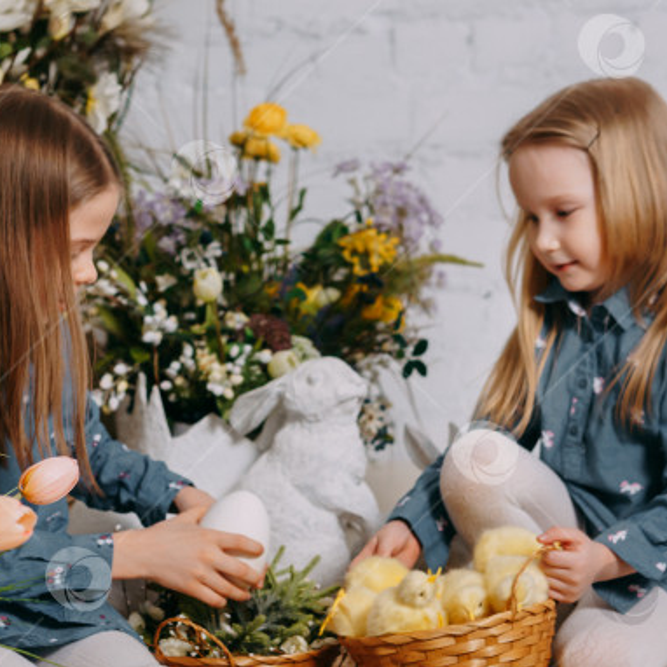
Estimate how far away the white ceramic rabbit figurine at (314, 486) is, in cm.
155.5
